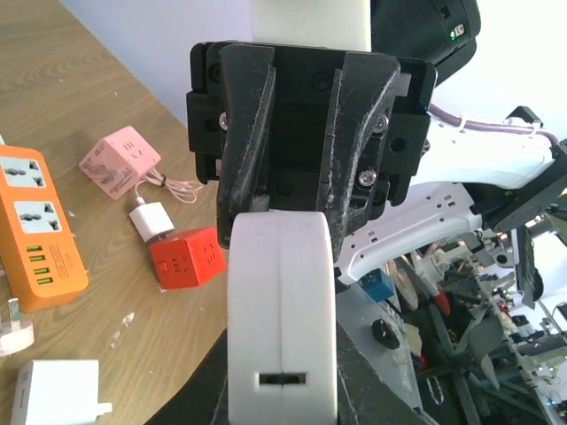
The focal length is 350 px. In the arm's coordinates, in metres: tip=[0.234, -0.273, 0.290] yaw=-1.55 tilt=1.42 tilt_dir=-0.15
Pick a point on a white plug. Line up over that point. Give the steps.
White plug: pixel (16, 332)
Spot straight below the gripper: below the image
Error right in the image: about -0.029 m
Error up in the image: about 0.094 m
Image right, in the arm's axes = (cos(yaw), sin(yaw)) = (cos(-1.55), sin(-1.55)) = (0.021, -1.000)
Image up, in the arm's axes = (-sin(yaw), cos(yaw)) = (1.000, 0.021)
Move = error right * image right + error up * image up = -0.029 * (0.021, -1.000) + 0.094 * (1.000, 0.021) = (0.093, 0.031) m
New position = tip + move = (0.234, -0.273) + (0.093, 0.031) = (0.327, -0.242) m
Length of the move = sqrt(0.093^2 + 0.031^2) = 0.098 m
Already lined up (within 0.02 m)? 0.098 >= 0.02, so no
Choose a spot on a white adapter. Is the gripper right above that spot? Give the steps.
White adapter: pixel (56, 390)
Spot straight below the gripper: below the image
Error right in the image: about 0.018 m
Error up in the image: about 0.071 m
Image right, in the arm's axes = (cos(yaw), sin(yaw)) = (cos(-1.55), sin(-1.55)) = (0.021, -1.000)
Image up, in the arm's axes = (-sin(yaw), cos(yaw)) = (1.000, 0.021)
Move = error right * image right + error up * image up = 0.018 * (0.021, -1.000) + 0.071 * (1.000, 0.021) = (0.071, -0.017) m
New position = tip + move = (0.234, -0.273) + (0.071, -0.017) = (0.305, -0.290) m
Length of the move = sqrt(0.071^2 + (-0.017)^2) = 0.073 m
Lined up (within 0.02 m)? 0.073 >= 0.02, so no
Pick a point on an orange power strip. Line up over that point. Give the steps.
Orange power strip: pixel (44, 269)
Spot straight below the gripper: below the image
Error right in the image: about -0.038 m
Error up in the image: about 0.153 m
Image right, in the arm's axes = (cos(yaw), sin(yaw)) = (cos(-1.55), sin(-1.55)) = (0.021, -1.000)
Image up, in the arm's axes = (-sin(yaw), cos(yaw)) = (1.000, 0.021)
Move = error right * image right + error up * image up = -0.038 * (0.021, -1.000) + 0.153 * (1.000, 0.021) = (0.152, 0.041) m
New position = tip + move = (0.234, -0.273) + (0.152, 0.041) = (0.386, -0.232) m
Length of the move = sqrt(0.152^2 + 0.041^2) = 0.157 m
Already lined up (within 0.02 m)? 0.157 >= 0.02, so no
